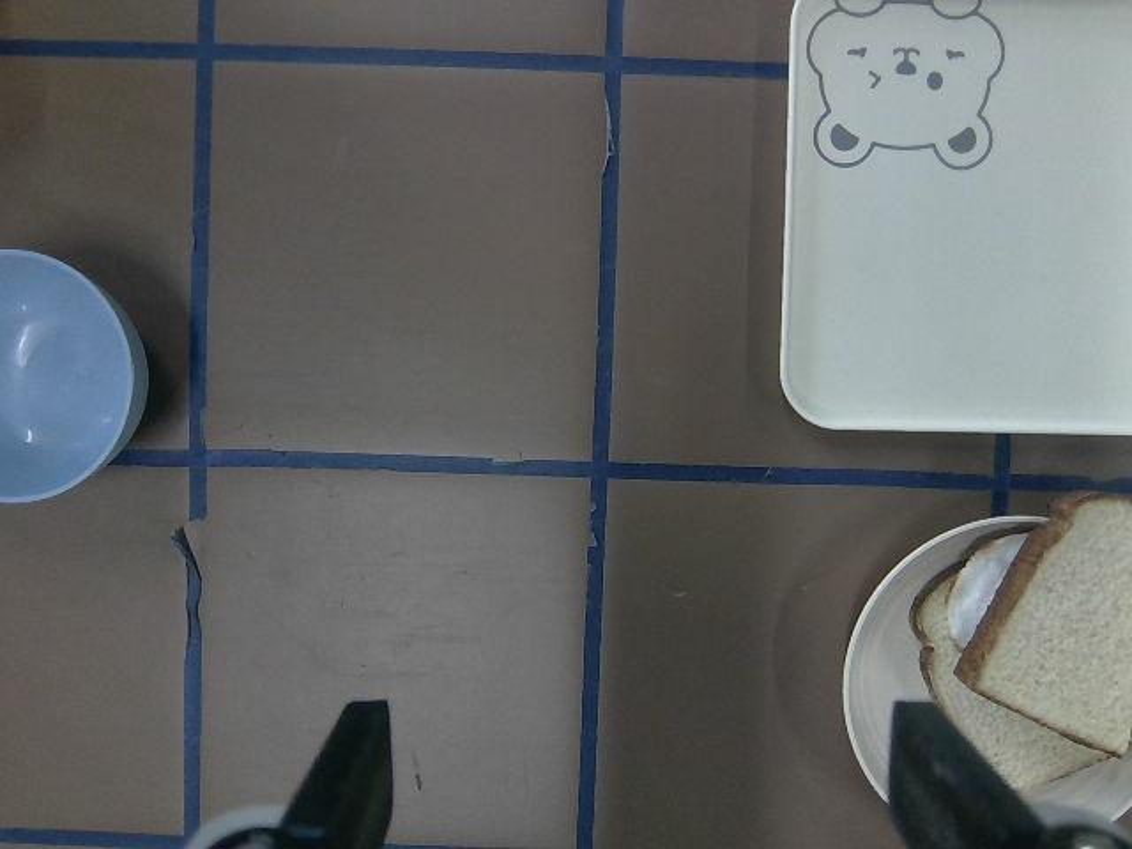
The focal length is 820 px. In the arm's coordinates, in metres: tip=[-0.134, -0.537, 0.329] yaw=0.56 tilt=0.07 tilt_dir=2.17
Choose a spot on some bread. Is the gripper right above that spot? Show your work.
Bread: pixel (1047, 653)
Where the gripper would land: (593, 502)
Error right in the image ≈ 0.251 m
Error up in the image ≈ -0.080 m
Image right, in the arm's axes = (cos(yaw), sin(yaw)) = (cos(0.56), sin(0.56)) = (0.847, 0.531)
Image up, in the arm's axes = (-sin(yaw), cos(yaw)) = (-0.531, 0.847)
Move = error right × image right + error up × image up = 0.251 × (0.847, 0.531) + (-0.080) × (-0.531, 0.847) = (0.255, 0.066) m
New position = tip + move = (-0.134, -0.537) + (0.255, 0.066) = (0.121, -0.471) m
Length of the move = √(0.255² + 0.066²) = 0.263 m
Lined up (within 0.02 m)? 0.263 ≥ 0.02, so no
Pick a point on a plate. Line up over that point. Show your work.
Plate: pixel (881, 658)
Where the gripper would land: (593, 502)
Error right in the image ≈ 0.172 m
Error up in the image ≈ -0.094 m
Image right, in the arm's axes = (cos(yaw), sin(yaw)) = (cos(0.56), sin(0.56)) = (0.847, 0.531)
Image up, in the arm's axes = (-sin(yaw), cos(yaw)) = (-0.531, 0.847)
Move = error right × image right + error up × image up = 0.172 × (0.847, 0.531) + (-0.094) × (-0.531, 0.847) = (0.196, 0.012) m
New position = tip + move = (-0.134, -0.537) + (0.196, 0.012) = (0.062, -0.525) m
Length of the move = √(0.196² + 0.012²) = 0.196 m
Lined up before moving (within 0.02 m)? 0.196 ≥ 0.02, so no
